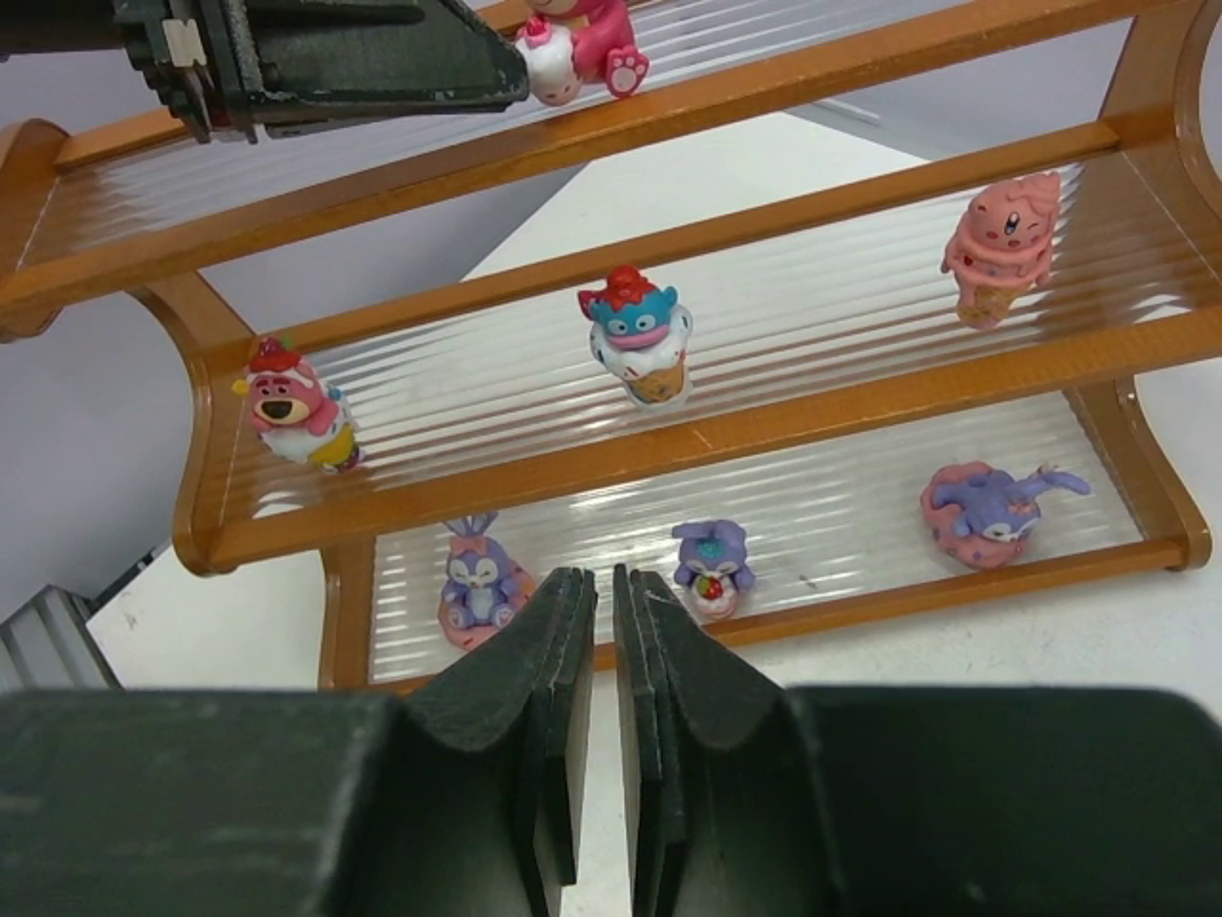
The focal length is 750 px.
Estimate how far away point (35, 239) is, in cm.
29.0
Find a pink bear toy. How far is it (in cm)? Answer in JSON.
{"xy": [999, 249], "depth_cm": 28.3}
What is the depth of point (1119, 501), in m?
0.423
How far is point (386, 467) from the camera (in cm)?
36.2
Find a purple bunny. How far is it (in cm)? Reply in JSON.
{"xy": [482, 583], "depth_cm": 44.2}
